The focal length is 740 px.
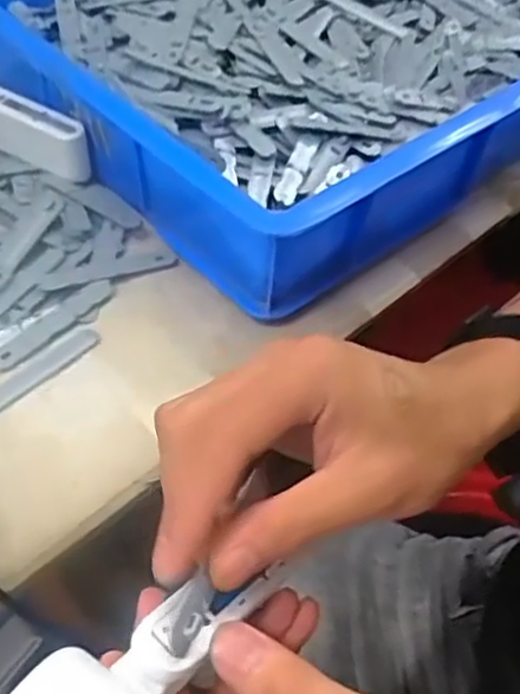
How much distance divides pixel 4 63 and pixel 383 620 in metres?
0.489

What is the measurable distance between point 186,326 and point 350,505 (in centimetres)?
24.7

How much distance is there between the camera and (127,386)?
0.445m

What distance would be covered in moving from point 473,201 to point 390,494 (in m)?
0.369

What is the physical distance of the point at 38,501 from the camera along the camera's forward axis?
0.394 m

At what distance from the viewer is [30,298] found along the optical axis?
482 mm

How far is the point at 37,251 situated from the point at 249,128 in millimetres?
168

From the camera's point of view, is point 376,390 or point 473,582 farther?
point 473,582

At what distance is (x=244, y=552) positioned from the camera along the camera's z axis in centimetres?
24.9

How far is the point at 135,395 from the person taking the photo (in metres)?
0.441

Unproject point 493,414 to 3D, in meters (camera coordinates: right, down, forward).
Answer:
(0.096, 0.029, 0.302)

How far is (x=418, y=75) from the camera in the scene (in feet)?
2.078

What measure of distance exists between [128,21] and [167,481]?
464 millimetres

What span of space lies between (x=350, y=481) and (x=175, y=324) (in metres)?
0.247

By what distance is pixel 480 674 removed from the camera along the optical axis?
445 mm

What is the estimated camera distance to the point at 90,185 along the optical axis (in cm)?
56.4

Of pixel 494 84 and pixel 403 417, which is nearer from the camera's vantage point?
pixel 403 417

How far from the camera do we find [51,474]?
15.97 inches

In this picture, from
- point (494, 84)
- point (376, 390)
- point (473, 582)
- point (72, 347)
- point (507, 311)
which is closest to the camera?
point (376, 390)

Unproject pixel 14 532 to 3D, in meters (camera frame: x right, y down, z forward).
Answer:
(-0.130, 0.100, 0.379)

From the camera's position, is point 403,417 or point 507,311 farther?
point 507,311

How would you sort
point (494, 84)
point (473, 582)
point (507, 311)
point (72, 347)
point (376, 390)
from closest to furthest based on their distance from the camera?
1. point (376, 390)
2. point (507, 311)
3. point (72, 347)
4. point (473, 582)
5. point (494, 84)

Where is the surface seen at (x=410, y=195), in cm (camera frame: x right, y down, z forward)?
(10.5, -10.1, 52.8)
